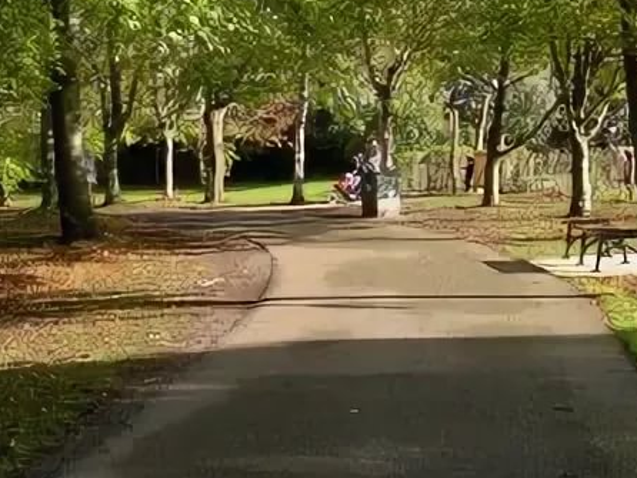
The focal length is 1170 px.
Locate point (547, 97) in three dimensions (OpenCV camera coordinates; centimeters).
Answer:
(793, -489, 4012)

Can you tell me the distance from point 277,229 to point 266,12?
177 inches

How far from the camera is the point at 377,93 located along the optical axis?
92.2 ft

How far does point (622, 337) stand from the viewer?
1005 centimetres

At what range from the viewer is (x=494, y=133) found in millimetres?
29329

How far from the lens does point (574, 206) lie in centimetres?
2429

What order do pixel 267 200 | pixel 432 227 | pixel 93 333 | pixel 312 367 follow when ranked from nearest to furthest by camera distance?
pixel 312 367 → pixel 93 333 → pixel 432 227 → pixel 267 200

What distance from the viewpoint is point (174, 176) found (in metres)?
53.3

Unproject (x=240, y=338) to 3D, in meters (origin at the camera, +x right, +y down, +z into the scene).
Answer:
(-0.69, 0.89, 10.46)

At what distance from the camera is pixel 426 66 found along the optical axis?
3176 cm

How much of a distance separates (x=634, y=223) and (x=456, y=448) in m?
16.0

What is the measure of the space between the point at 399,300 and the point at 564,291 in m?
1.89

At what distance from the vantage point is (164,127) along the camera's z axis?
39.1 m

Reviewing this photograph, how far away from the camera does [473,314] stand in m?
11.6

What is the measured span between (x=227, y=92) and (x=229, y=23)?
1589cm

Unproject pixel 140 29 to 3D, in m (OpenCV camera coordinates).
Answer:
(-2.24, -2.65, 14.76)

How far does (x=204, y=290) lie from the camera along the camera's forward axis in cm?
1424

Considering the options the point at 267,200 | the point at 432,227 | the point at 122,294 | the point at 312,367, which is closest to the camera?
the point at 312,367

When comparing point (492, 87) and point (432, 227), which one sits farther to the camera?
point (492, 87)

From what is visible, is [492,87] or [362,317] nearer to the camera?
[362,317]

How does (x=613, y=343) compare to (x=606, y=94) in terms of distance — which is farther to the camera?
(x=606, y=94)

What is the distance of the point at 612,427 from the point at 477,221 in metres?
17.2

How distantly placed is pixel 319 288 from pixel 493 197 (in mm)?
16483
